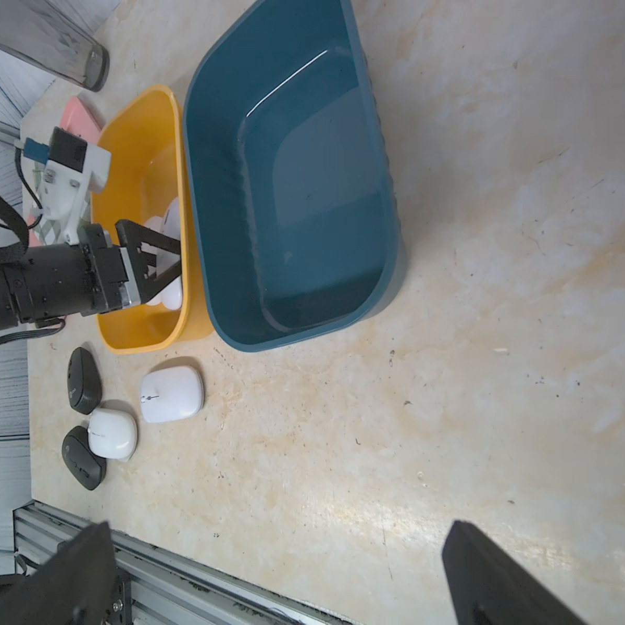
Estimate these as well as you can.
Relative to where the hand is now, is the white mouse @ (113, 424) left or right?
left
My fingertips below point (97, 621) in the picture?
no
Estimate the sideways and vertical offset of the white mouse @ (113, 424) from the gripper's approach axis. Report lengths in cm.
22.3 cm to the left; 22.1 cm down
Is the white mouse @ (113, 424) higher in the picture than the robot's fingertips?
yes
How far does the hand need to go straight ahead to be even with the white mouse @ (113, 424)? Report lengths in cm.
29.4 cm
